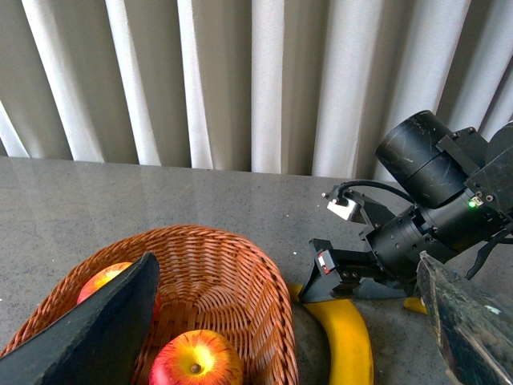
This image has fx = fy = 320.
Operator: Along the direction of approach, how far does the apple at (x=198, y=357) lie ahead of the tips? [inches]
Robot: Around 2.9 in to go.
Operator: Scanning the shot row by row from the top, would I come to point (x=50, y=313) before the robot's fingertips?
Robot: No.
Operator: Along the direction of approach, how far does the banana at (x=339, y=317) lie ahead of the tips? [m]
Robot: The banana at (x=339, y=317): 0.147 m.
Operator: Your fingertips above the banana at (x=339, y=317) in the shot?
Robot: Yes.
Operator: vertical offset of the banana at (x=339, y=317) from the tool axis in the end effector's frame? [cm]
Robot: You'd move 20.4 cm down.
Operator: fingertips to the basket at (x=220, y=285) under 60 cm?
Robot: Yes.
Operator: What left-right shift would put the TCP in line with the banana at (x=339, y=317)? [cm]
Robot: Around 7.8 cm right.
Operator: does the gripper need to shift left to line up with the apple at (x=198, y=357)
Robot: Yes.
